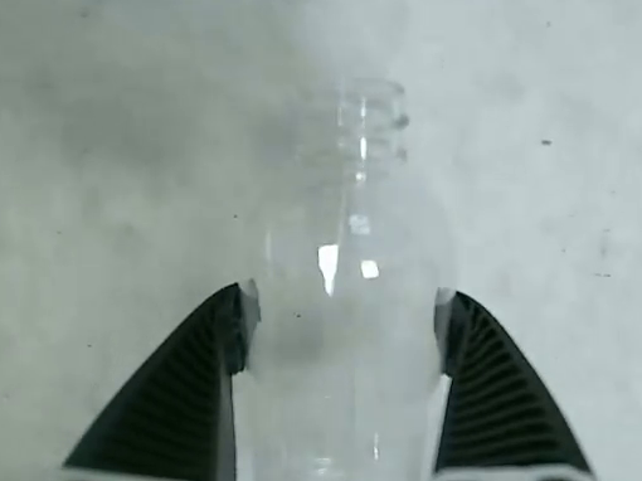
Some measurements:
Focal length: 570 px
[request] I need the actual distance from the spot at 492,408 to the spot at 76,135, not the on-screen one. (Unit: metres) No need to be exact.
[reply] About 0.13 metres.
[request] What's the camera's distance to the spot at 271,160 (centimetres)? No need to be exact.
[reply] It's roughly 16 centimetres from the lens.
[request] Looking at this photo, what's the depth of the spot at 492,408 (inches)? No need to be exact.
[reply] 4 inches from the camera.
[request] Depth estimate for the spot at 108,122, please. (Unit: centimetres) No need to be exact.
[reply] I'd say 16 centimetres.
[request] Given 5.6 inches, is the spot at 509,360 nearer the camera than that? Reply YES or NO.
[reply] YES
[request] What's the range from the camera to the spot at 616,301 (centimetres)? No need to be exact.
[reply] 16 centimetres or so.
